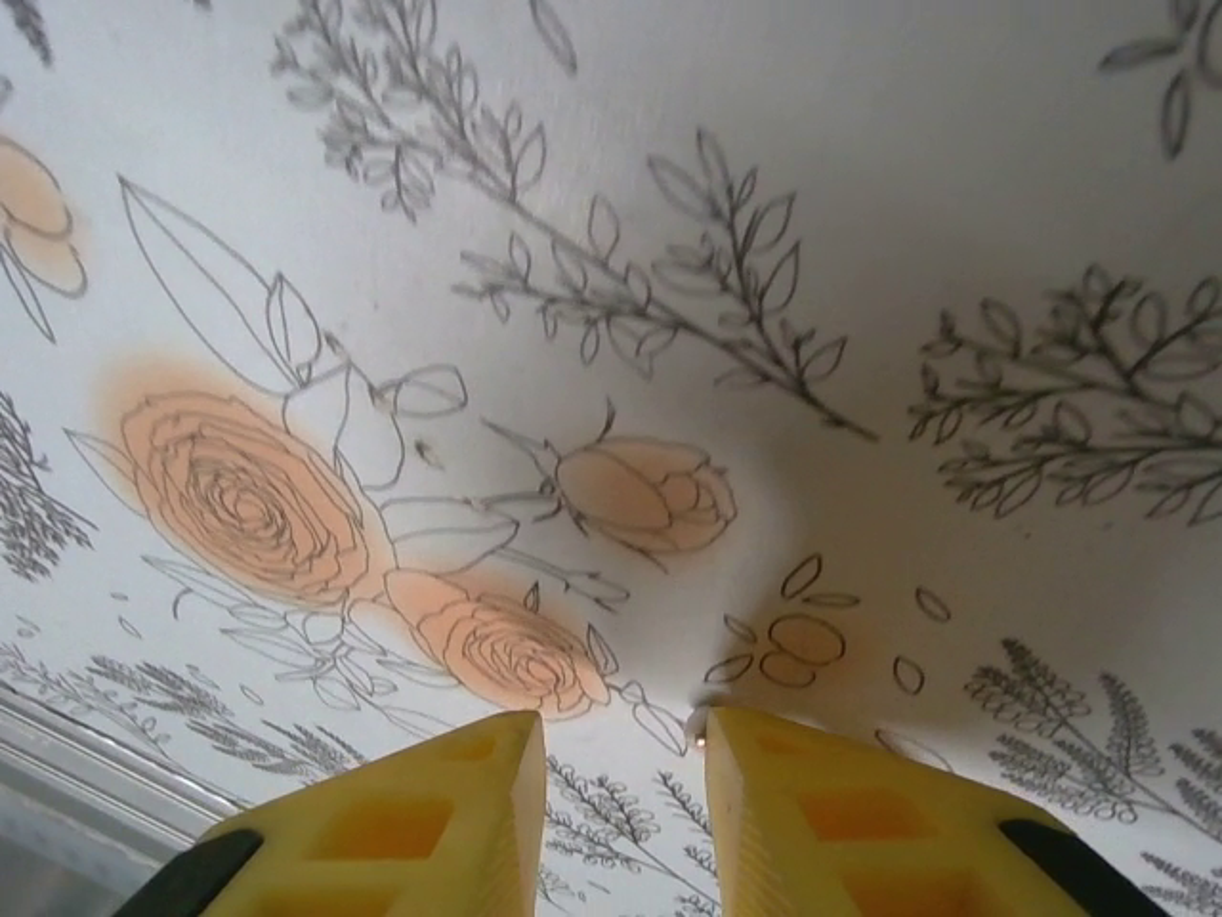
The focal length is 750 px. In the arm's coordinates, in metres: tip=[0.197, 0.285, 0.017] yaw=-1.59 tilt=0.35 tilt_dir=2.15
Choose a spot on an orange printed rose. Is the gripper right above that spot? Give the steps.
Orange printed rose: pixel (510, 658)
Where the gripper would land: (643, 686)
Error right in the picture ≈ -0.019 m
Error up in the picture ≈ 0.000 m
Picture right, in the arm's axes = (cos(yaw), sin(yaw)) = (cos(-1.59), sin(-1.59)) = (-0.019, -1.000)
Picture up, in the arm's axes = (-sin(yaw), cos(yaw)) = (1.000, -0.019)
Move = error right × picture right + error up × picture up = -0.019 × (-0.019, -1.000) + 0.000 × (1.000, -0.019) = (0.000, 0.019) m
New position = tip + move = (0.197, 0.285) + (0.000, 0.019) = (0.197, 0.304) m
Length of the move = √(0.000² + 0.019²) = 0.019 m
Lined up (within 0.02 m)? 0.019 < 0.02, so yes
